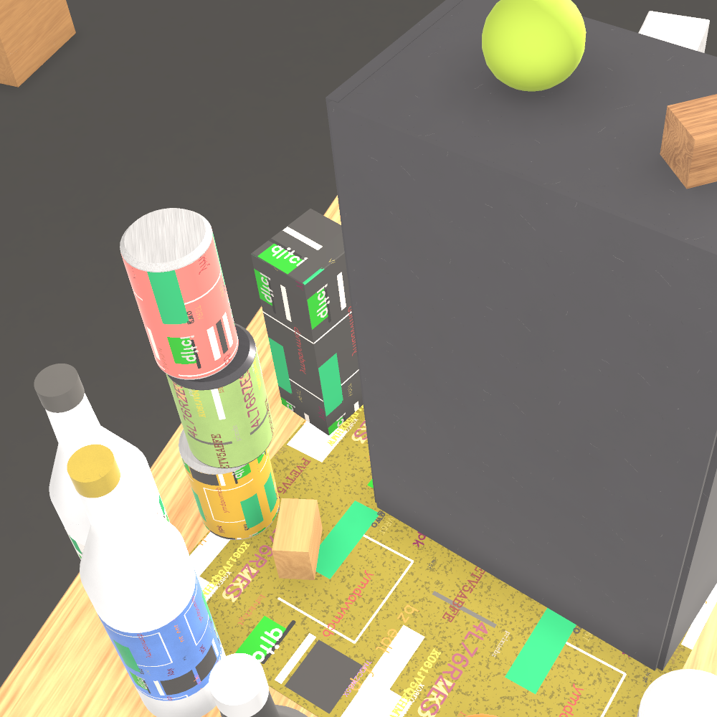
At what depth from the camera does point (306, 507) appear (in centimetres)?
96.9

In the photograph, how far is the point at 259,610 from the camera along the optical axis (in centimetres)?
95.7

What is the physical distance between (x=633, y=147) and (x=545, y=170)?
5.4 centimetres

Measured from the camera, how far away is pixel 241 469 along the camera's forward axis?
0.932 m

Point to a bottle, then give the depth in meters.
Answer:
(145, 591), 0.754 meters

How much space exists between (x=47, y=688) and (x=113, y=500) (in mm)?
303

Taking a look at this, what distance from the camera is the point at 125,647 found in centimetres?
80.5

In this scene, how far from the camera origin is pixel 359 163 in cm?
70.8

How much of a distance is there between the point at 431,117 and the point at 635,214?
0.480ft

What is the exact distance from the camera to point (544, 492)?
0.822 m

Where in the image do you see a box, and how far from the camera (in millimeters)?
[310, 320], 959 millimeters

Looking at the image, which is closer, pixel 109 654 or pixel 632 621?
pixel 632 621

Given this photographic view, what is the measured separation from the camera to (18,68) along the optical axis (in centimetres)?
313.6

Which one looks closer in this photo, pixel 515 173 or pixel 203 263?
pixel 515 173

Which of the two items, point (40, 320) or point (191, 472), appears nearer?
point (191, 472)

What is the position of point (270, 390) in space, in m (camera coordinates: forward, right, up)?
(1.127, -0.090, -0.033)

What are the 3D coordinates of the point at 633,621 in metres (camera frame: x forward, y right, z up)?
(0.862, 0.215, -0.206)

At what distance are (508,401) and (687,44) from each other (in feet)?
6.877

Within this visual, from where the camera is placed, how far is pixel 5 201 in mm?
2813
